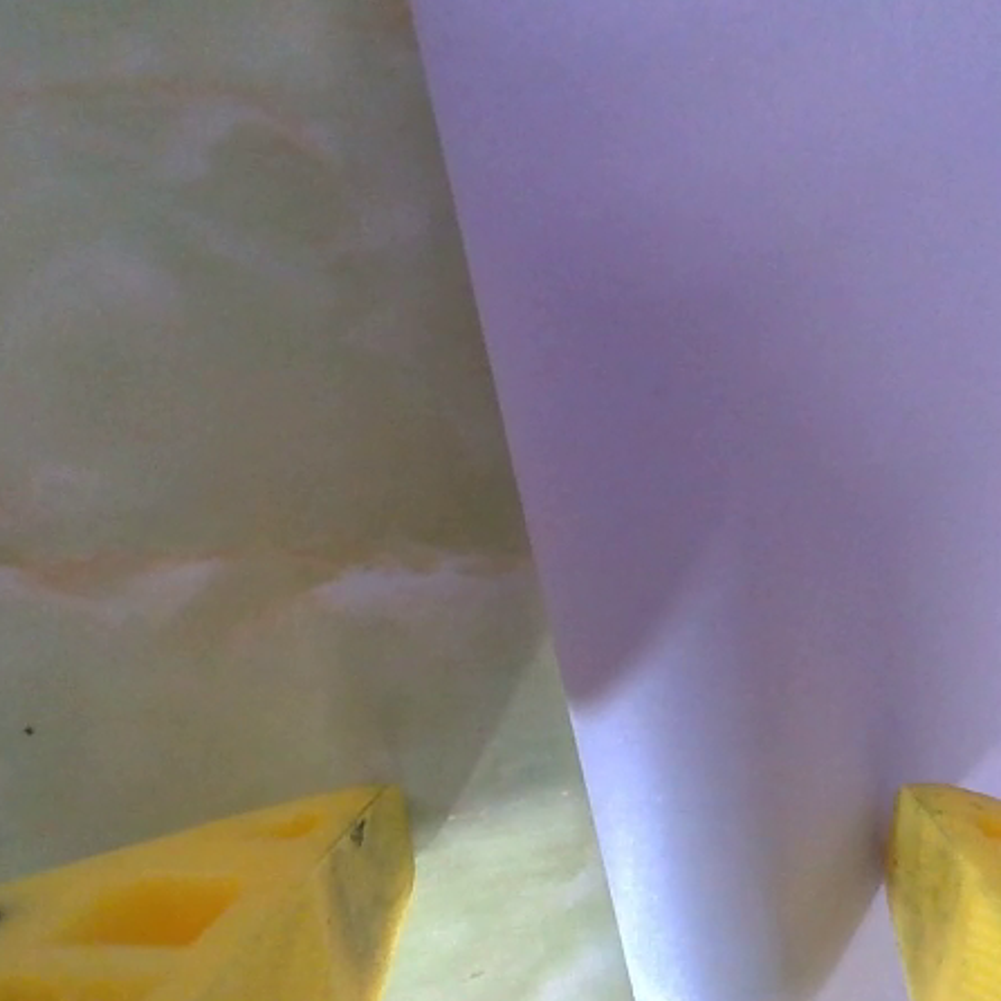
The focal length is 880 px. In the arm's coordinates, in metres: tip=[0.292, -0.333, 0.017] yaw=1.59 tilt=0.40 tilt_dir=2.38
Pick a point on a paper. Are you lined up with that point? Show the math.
Paper: pixel (860, 364)
Going straight down, the gripper lands at: (643, 771)
Offset right in the image ≈ 0.022 m
Offset up in the image ≈ 0.043 m
Image right, in the arm's axes = (cos(yaw), sin(yaw)) = (cos(1.59), sin(1.59)) = (-0.019, 1.000)
Image up, in the arm's axes = (-sin(yaw), cos(yaw)) = (-1.000, -0.019)
Move = offset right × image right + offset up × image up = 0.022 × (-0.019, 1.000) + 0.043 × (-1.000, -0.019) = (-0.043, 0.021) m
New position = tip + move = (0.292, -0.333) + (-0.043, 0.021) = (0.249, -0.312) m
Distance to move = √((-0.043)² + 0.021²) = 0.048 m
Lined up (within 0.02 m)? 0.048 ≥ 0.02, so no
